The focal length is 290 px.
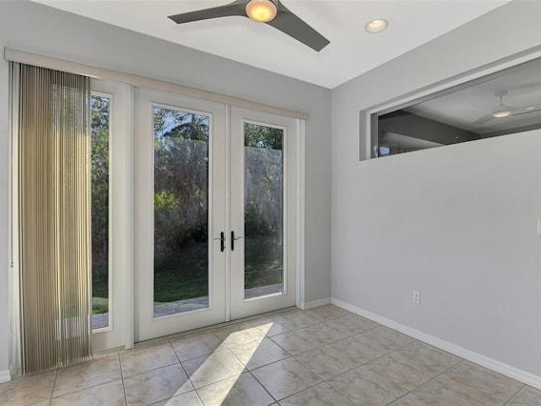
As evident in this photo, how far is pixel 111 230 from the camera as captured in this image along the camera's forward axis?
2.61 metres

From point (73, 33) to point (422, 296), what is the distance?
12.6 feet

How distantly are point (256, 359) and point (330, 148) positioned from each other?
264cm

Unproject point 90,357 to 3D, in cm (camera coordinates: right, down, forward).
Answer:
(-147, 127, 244)

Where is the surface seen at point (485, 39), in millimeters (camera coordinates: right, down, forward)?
(1742, -1324, 2335)

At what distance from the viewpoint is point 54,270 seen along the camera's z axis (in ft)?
7.55

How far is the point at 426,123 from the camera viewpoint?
2927 mm

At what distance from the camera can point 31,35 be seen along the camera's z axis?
2.28 metres

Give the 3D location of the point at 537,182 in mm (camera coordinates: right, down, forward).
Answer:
(1914, -147, 2053)

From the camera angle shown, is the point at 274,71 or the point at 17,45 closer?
the point at 17,45

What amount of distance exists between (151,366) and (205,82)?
2.63 m

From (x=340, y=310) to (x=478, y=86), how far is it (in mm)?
2755

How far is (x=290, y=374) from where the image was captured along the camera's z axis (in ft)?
7.37

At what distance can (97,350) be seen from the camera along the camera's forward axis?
8.37ft

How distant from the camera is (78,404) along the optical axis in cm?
192

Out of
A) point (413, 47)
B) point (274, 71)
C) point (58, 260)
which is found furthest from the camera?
point (274, 71)

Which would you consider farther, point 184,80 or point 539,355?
point 184,80

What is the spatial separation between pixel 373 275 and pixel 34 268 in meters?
3.13

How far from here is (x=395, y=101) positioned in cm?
318

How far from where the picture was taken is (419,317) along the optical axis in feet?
9.24

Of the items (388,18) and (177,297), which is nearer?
(388,18)

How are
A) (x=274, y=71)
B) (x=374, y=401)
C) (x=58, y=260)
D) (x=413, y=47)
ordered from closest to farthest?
1. (x=374, y=401)
2. (x=58, y=260)
3. (x=413, y=47)
4. (x=274, y=71)

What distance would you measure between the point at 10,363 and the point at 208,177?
82.7 inches
